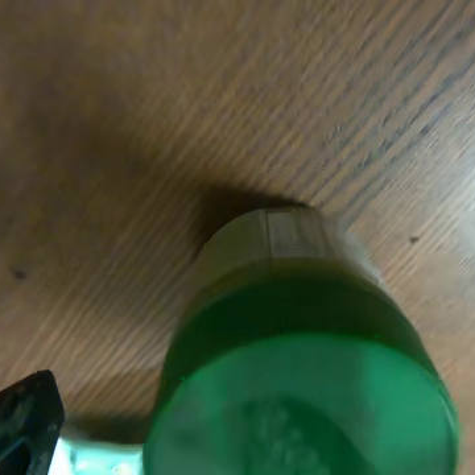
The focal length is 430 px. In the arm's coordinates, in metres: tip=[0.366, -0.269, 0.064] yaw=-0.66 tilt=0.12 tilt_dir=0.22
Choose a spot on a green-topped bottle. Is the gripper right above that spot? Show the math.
Green-topped bottle: pixel (293, 310)
Where the gripper would land: (285, 393)
Offset right in the image: about 0.001 m
Offset up in the image: about 0.023 m
Image right, in the arm's axes = (cos(yaw), sin(yaw)) = (cos(-0.66), sin(-0.66)) = (0.790, -0.613)
Image up, in the arm's axes = (-sin(yaw), cos(yaw)) = (0.613, 0.790)
Move = offset right * image right + offset up * image up = 0.001 * (0.790, -0.613) + 0.023 * (0.613, 0.790) = (0.015, 0.018) m
Goal = tip + move = (0.366, -0.269) + (0.015, 0.018) = (0.381, -0.251) m
Length of the move = sqrt(0.015^2 + 0.018^2) = 0.023 m
Lined up (within 0.02 m)? 0.023 >= 0.02, so no
